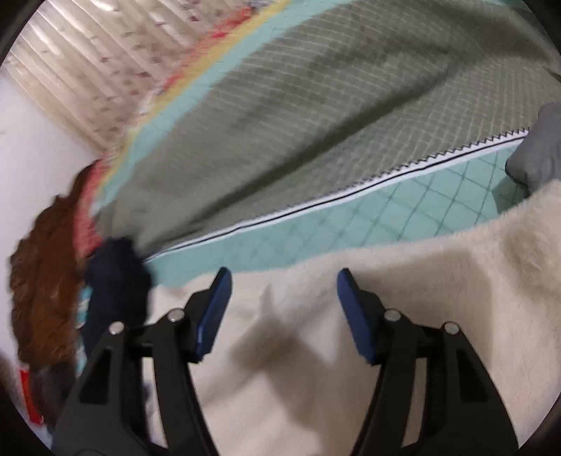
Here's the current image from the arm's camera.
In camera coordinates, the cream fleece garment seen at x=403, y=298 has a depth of 122 mm.
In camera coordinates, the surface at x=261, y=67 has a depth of 237 mm.
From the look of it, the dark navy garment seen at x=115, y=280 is 340 mm from the camera.
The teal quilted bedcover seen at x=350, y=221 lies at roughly 206 mm from the camera.
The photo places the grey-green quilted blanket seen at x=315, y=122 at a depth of 238 mm.
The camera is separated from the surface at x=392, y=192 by 187 mm.
